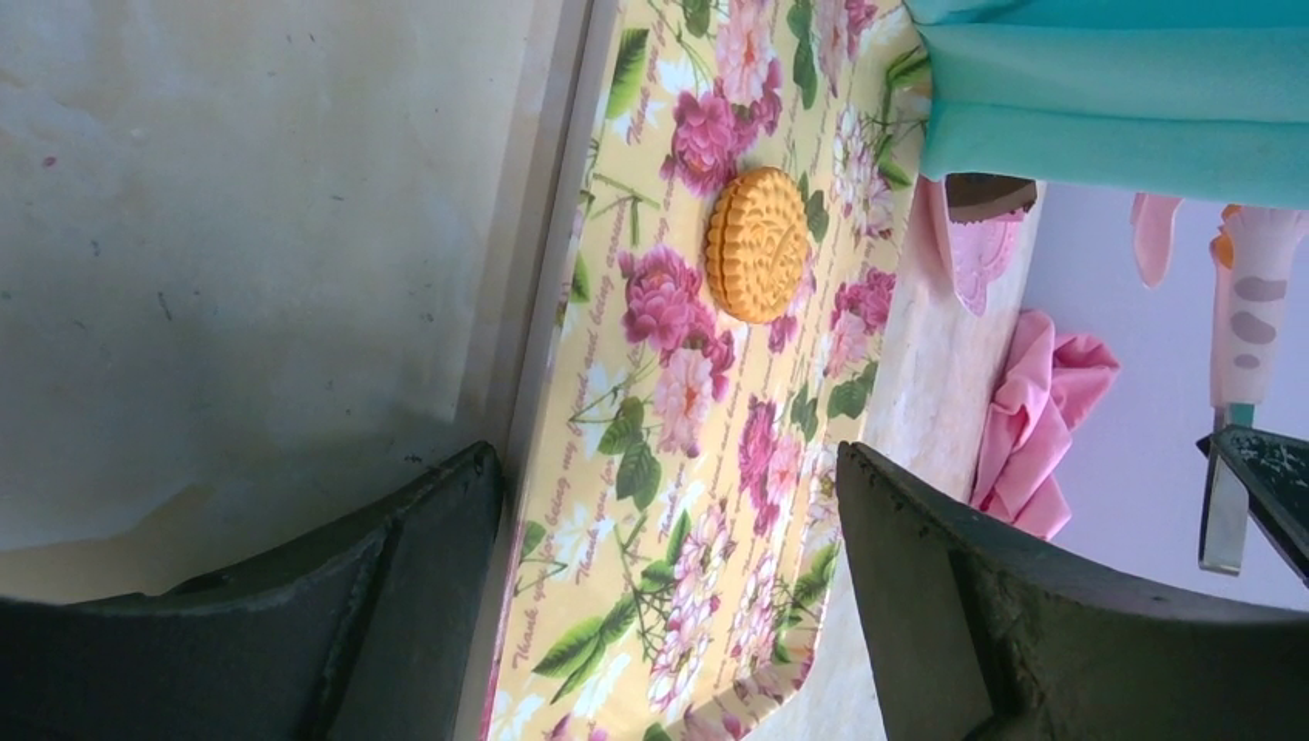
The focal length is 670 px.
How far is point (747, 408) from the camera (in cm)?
23.9
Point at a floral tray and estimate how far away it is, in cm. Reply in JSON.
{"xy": [679, 544], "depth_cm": 22.0}
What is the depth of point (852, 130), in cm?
27.3
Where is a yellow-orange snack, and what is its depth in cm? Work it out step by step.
Location: (757, 240)
Endpoints: (757, 170), (757, 321)
Size in pixels = 321 - 170 = 151 px
Physical size ~ 4.5 cm
Distance = focal length * physical size / size in pixels = 670 * 4.5 / 151 = 20.0 cm
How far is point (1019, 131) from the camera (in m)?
0.26
